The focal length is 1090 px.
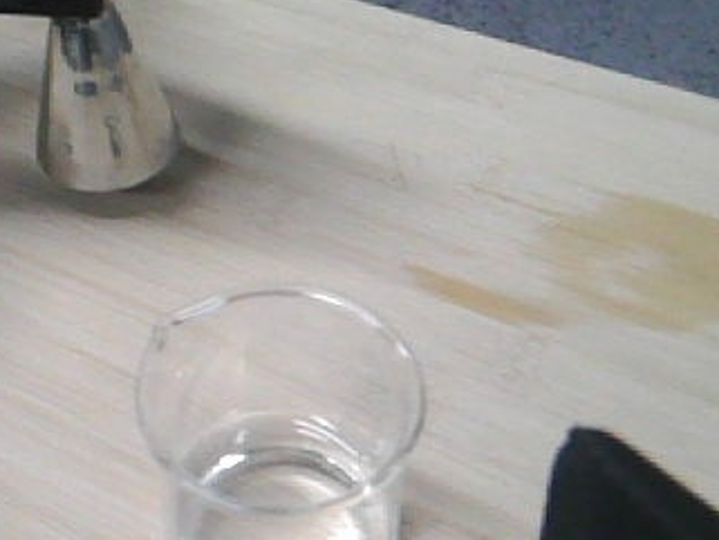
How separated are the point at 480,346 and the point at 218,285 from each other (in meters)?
0.069

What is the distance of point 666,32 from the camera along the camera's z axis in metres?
0.412

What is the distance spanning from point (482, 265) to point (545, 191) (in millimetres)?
36

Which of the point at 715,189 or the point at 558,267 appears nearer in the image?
the point at 558,267

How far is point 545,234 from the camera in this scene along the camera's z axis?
1.007 feet

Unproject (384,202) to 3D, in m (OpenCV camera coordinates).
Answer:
(0.007, -0.019, 0.312)

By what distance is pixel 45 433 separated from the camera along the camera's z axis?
251 mm

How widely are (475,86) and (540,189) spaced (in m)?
0.050

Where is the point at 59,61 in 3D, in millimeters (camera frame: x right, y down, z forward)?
(-76, -53, 270)

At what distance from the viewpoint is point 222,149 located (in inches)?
12.81

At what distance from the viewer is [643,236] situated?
0.308 metres

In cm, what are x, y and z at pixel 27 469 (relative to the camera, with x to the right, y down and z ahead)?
(-7.5, 4.5, 24.3)

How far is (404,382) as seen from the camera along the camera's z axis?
193 millimetres

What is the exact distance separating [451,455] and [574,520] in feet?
0.467

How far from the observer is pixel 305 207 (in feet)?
1.015

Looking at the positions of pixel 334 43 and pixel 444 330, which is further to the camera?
pixel 334 43

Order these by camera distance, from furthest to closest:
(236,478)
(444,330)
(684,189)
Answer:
(684,189), (444,330), (236,478)

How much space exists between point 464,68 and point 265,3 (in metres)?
0.076

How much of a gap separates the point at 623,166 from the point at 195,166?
0.124 m

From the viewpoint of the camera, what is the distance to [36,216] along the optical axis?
301 mm

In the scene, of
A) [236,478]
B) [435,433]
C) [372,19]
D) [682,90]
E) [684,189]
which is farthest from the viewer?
[372,19]

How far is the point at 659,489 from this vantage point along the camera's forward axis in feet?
0.346

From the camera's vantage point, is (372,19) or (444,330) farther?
(372,19)
